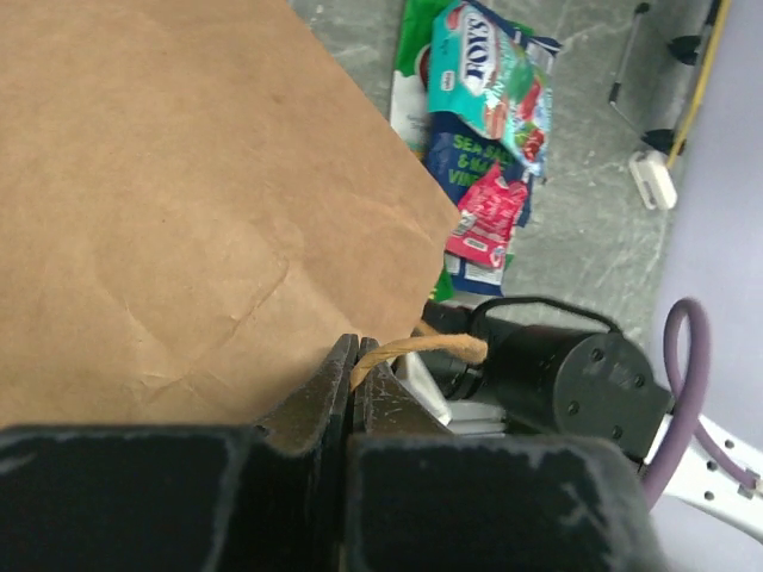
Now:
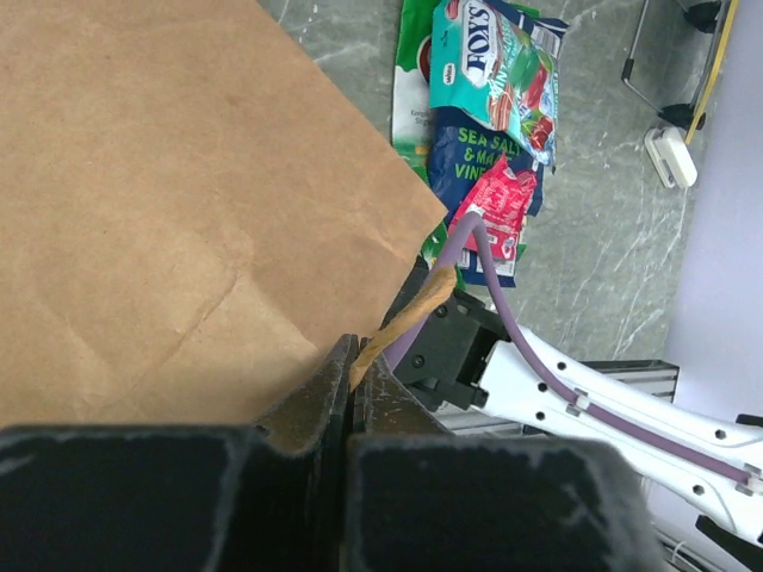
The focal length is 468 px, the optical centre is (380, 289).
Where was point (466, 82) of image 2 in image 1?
[464, 90]
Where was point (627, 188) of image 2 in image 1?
[611, 207]
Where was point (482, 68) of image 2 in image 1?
[480, 77]
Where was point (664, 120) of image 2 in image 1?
[647, 144]
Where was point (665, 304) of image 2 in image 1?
[643, 323]
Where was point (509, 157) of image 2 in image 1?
[502, 167]
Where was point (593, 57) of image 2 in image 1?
[582, 78]
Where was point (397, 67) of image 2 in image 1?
[396, 72]
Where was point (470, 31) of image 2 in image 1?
[469, 41]
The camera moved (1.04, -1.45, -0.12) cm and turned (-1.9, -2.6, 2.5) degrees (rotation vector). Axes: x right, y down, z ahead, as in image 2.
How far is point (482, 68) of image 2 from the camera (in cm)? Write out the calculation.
In image 1: (480, 77)
Lens distortion: small
With the camera's turn undone = (480, 77) rotated by (1.9, 2.6, -2.5) degrees = (494, 51)
Parallax in y = 51 - 68 = -17 px
Pixels from centre = 51 - 289 = -238 px
Depth = (focal length × move down - pixels from centre × move ahead) / parallax = (468 × (-1.45) - (-238) × (-0.12)) / (-17) = (-678.6 - 28.56) / (-17) = -707.16 / (-17) = 41.6 cm
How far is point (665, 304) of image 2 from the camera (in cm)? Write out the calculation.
In image 1: (643, 323)
Lens distortion: small
With the camera's turn undone = (643, 323) rotated by (1.9, 2.6, -2.5) degrees = (672, 296)
Parallax in y = 296 - 304 = -8 px, too small to triangulate
Depth ≈ 78.0 cm
